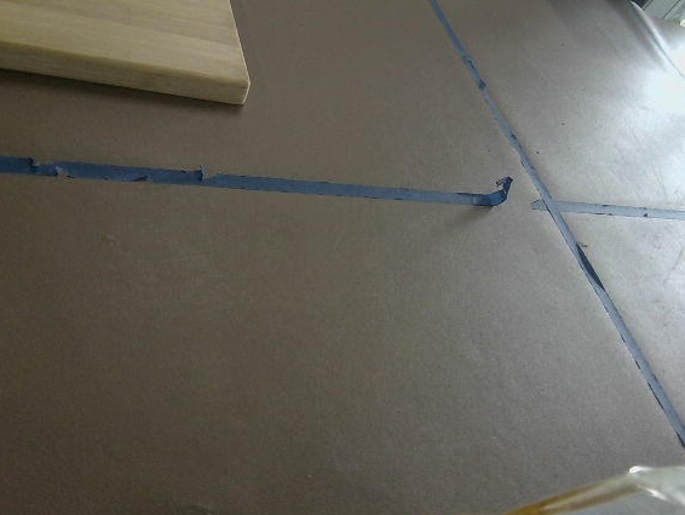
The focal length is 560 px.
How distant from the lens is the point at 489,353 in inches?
12.47

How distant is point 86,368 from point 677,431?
33.4 cm

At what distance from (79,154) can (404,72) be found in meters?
0.276

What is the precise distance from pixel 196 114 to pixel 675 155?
1.660 ft

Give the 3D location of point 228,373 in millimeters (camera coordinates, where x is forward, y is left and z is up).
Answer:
(244, 50, -51)

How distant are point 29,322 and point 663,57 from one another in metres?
0.846

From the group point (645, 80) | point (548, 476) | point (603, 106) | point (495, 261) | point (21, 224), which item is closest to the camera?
point (21, 224)

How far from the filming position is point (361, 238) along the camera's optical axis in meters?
0.328

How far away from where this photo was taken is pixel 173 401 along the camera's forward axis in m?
0.226

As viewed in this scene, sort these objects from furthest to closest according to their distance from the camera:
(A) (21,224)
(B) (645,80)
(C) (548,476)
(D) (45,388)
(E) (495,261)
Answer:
1. (B) (645,80)
2. (E) (495,261)
3. (C) (548,476)
4. (A) (21,224)
5. (D) (45,388)

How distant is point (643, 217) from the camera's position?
48.6 centimetres

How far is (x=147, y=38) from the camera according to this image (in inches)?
12.85

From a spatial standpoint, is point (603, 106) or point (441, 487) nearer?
point (441, 487)

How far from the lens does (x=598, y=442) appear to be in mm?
312

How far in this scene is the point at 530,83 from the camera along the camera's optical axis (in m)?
0.550

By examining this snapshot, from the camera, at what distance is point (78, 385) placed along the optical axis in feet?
0.703

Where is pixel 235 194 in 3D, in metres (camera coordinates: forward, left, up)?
(0.306, 0.058, 0.034)

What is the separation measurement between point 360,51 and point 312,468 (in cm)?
33.2

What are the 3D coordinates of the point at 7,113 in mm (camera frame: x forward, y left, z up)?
(274, 165, 71)

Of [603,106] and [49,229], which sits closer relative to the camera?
[49,229]

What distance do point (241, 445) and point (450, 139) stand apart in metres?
0.288

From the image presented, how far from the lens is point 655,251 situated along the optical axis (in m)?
0.461
